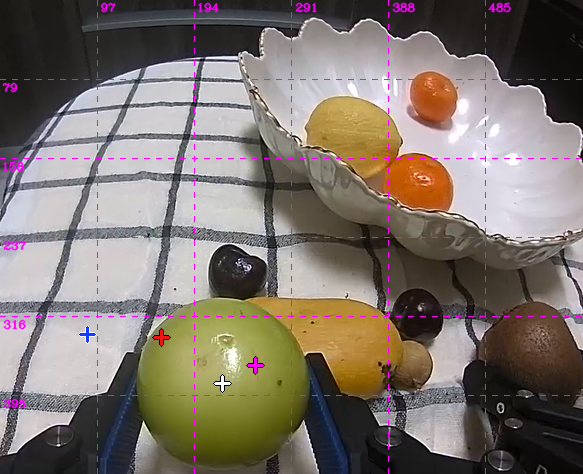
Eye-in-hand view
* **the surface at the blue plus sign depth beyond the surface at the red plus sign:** 0.08 m
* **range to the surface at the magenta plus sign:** 0.09 m
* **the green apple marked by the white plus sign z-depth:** 0.08 m
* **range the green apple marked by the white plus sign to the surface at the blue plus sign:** 0.12 m
